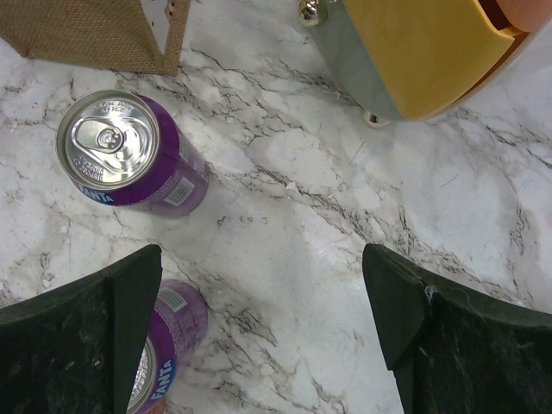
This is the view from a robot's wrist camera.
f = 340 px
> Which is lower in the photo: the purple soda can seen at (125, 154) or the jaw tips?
the jaw tips
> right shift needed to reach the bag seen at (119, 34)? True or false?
false
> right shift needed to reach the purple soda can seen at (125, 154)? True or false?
false
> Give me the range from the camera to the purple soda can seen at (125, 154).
174 mm
